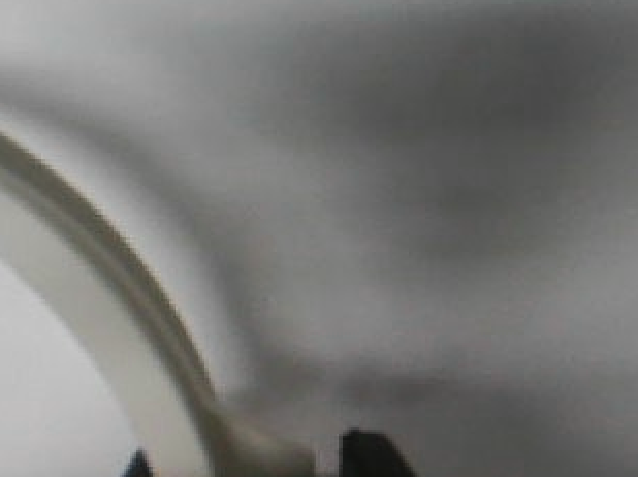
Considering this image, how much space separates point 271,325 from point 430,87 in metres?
0.039

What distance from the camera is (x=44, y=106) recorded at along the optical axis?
13.8cm

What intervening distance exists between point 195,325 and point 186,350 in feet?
0.102

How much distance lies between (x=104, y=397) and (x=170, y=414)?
1.78 inches

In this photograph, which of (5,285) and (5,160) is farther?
(5,285)

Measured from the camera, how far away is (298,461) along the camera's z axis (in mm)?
109

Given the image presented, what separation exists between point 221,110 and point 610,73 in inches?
2.03

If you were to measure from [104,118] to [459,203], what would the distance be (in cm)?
5.0

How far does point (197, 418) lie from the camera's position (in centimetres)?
10.2

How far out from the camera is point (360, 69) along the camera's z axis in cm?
13.8

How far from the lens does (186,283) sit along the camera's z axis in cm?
14.1

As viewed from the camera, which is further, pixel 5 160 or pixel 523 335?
pixel 523 335

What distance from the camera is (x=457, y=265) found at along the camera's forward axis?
0.140 metres

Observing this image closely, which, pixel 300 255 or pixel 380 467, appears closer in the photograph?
pixel 380 467

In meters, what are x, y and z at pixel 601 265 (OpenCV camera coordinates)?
(0.038, 0.004, 0.140)

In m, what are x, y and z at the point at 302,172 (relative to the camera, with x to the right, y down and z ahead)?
(-0.002, -0.009, 0.139)

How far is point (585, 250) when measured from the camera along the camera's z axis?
0.457ft

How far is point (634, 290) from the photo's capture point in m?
0.140

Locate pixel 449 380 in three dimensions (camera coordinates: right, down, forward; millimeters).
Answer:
(18, 20, 141)

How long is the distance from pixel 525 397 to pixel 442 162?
0.034 m

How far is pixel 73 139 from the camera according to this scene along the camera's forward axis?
139 millimetres
